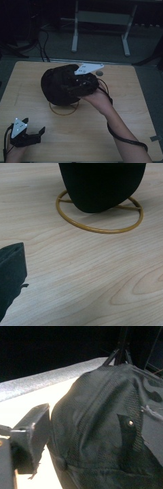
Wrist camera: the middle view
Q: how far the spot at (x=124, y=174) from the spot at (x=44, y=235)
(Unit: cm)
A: 13.6
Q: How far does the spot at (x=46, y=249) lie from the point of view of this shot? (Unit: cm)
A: 18.8
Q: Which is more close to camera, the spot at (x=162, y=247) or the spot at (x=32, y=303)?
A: spot at (x=32, y=303)
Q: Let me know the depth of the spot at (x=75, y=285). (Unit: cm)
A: 15.5
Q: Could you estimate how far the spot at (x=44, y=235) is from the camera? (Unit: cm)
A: 20.5
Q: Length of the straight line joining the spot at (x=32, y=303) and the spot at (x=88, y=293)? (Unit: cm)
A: 5.5
